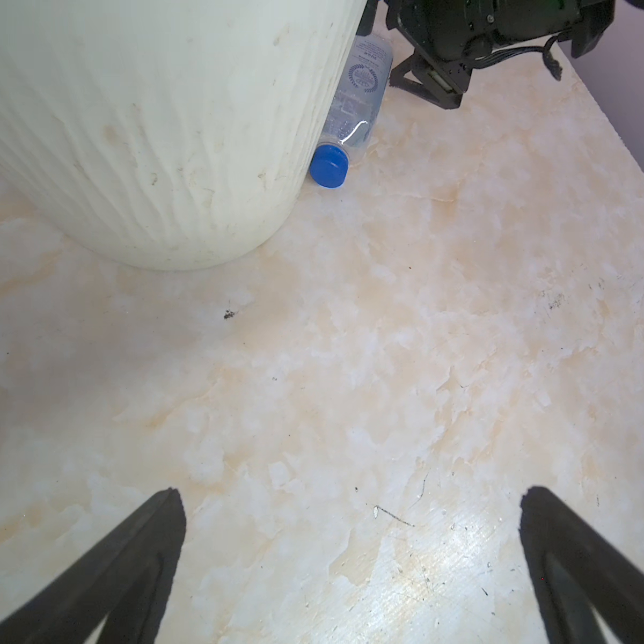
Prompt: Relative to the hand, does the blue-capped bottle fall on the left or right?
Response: right

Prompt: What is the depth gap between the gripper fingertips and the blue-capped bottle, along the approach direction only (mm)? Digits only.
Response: 323

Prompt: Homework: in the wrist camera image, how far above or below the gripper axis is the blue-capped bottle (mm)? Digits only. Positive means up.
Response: +127

